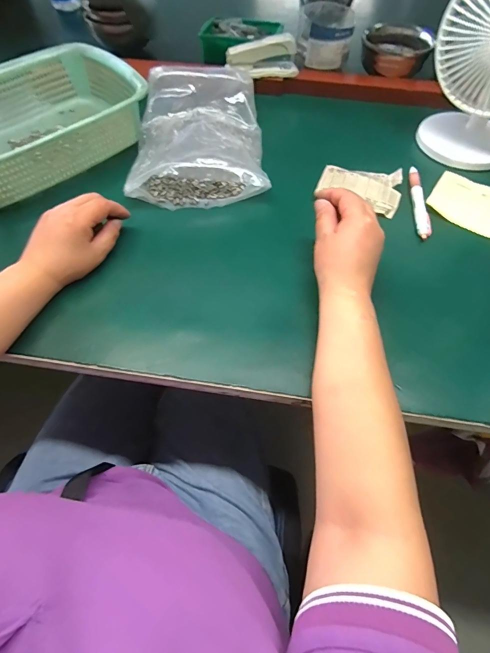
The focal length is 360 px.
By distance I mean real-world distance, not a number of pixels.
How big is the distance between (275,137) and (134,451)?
611mm

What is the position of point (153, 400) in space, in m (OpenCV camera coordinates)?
(-0.142, 0.115, 0.558)

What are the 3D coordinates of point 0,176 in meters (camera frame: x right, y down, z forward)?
(-0.297, -0.182, 0.434)

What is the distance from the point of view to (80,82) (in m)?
0.590

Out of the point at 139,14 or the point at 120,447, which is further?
the point at 139,14

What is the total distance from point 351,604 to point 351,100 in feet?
2.470

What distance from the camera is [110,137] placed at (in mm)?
497

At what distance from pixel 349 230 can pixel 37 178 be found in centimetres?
40.5

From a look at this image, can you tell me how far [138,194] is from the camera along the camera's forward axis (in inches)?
18.43

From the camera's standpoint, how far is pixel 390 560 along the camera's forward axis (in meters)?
0.223

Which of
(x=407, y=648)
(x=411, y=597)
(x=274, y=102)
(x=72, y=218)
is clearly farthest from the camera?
(x=274, y=102)

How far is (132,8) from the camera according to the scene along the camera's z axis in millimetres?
687

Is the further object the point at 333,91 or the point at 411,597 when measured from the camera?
the point at 333,91

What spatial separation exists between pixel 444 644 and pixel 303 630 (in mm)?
76

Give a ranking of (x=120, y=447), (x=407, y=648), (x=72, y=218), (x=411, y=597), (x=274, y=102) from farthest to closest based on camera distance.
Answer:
(x=274, y=102)
(x=120, y=447)
(x=72, y=218)
(x=411, y=597)
(x=407, y=648)

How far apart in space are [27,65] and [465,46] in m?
0.632

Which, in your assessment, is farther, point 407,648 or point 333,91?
point 333,91

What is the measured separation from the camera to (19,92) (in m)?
0.563

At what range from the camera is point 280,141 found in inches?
27.31

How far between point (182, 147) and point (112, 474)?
442 millimetres

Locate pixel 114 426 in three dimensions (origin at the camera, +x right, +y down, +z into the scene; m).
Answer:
(-0.195, 0.150, 0.534)

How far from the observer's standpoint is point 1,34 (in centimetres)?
82.6

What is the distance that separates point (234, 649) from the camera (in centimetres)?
19.9
